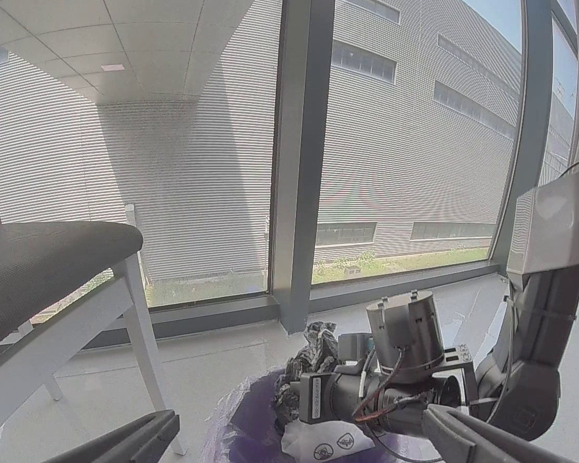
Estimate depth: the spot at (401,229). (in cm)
108 cm
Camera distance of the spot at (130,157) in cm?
64 cm
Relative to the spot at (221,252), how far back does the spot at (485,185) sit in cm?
45 cm
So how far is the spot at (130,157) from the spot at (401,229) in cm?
99 cm
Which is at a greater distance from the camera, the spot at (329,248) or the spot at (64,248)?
The spot at (329,248)
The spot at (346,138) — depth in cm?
86 cm
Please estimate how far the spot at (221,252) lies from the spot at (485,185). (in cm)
137 cm
